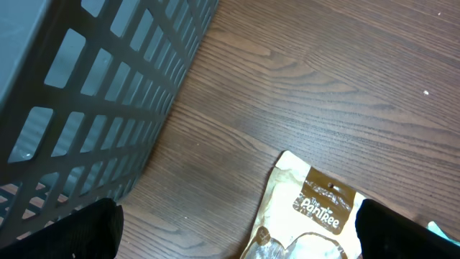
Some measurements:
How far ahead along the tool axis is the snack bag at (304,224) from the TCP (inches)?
Around 5.8 in forward.
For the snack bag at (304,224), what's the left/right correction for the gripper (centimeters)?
Best guess: 9.5 cm to the right.
